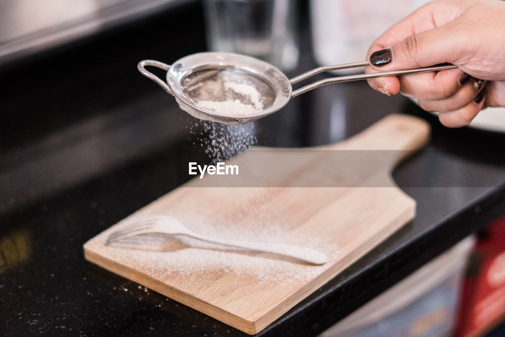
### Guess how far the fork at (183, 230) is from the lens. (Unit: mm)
Approximately 539 millimetres.

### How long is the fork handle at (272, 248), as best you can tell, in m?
It's about 0.097 metres long.

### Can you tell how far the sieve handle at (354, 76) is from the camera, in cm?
I'd say 50.3 centimetres.

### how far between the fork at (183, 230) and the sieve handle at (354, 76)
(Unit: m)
Around 0.157 metres.

